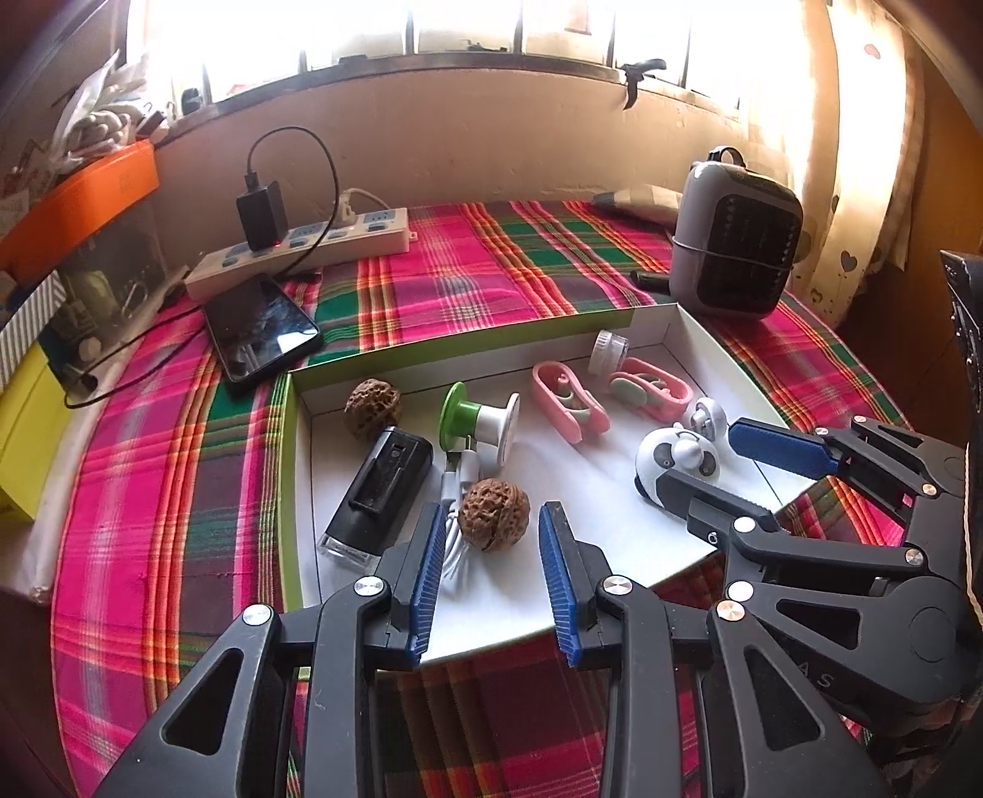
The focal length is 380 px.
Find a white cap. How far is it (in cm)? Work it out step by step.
Location: (609, 353)
Endpoints: (600, 377), (616, 333)
Size in the image = √((616 − 600)² + (377 − 333)²) = 47 px
Physical size ≈ 2.7 cm
Depth = focal length × physical size ÷ size in the image = 380 × 2.7 ÷ 47 = 21.8 cm
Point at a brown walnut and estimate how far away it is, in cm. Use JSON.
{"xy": [493, 514], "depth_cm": 14.0}
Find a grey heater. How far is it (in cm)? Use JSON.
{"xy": [735, 234], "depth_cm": 21.6}
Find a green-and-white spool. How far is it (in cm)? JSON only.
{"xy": [480, 424], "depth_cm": 16.7}
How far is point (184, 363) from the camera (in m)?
0.235
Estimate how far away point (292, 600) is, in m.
0.108
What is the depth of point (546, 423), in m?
0.199
